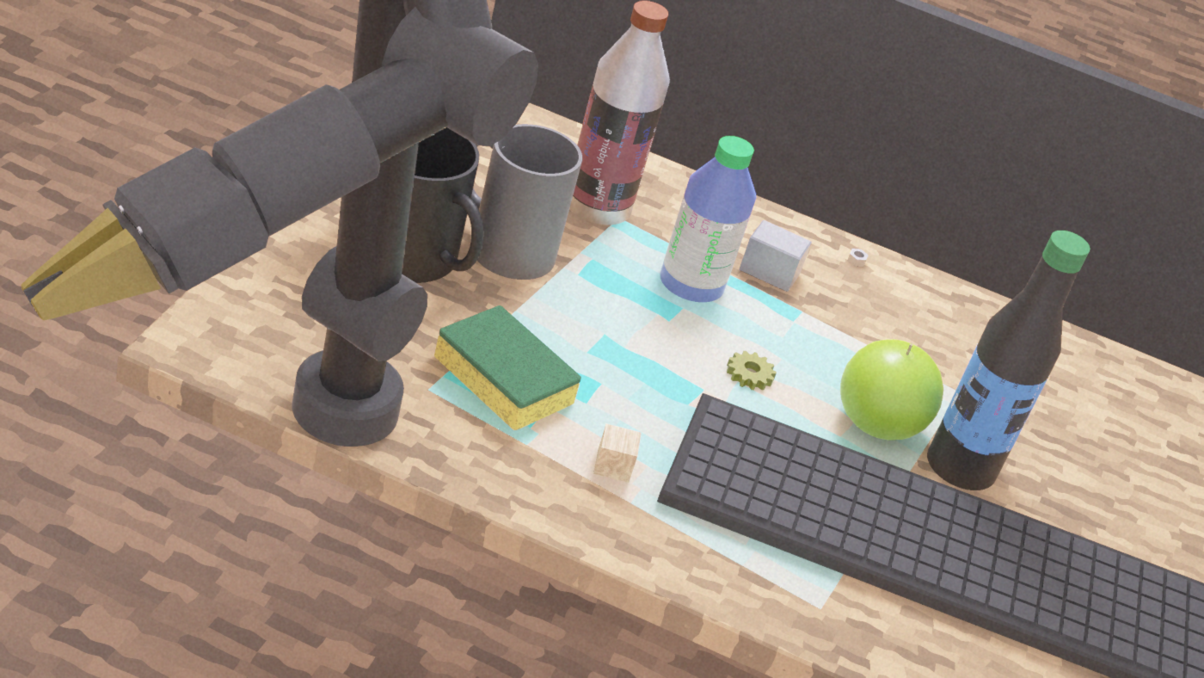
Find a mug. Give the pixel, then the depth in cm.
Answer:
(526, 200), 144.4 cm

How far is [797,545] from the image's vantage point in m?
1.302

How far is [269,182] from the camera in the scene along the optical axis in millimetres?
938

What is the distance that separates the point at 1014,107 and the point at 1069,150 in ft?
0.230

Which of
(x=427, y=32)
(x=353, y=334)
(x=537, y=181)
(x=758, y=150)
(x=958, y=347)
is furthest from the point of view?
(x=758, y=150)

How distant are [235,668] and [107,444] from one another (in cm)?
38.4

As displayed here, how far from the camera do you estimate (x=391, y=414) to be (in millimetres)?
1291

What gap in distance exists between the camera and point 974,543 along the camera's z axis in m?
1.341

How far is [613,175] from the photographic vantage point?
5.091ft

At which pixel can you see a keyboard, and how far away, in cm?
(936,545), 132.9 cm

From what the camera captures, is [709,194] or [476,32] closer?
[476,32]

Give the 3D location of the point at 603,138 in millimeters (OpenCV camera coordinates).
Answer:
(1, -175, 1532)

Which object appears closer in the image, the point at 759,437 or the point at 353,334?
the point at 353,334

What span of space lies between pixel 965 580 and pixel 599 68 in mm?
537

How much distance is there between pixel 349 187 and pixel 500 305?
1.484 feet

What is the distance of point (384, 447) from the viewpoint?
130.1 centimetres

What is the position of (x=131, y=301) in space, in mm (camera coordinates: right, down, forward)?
(-648, -52, 2405)

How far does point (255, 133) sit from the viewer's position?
94.6 cm

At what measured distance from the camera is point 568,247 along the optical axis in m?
1.548
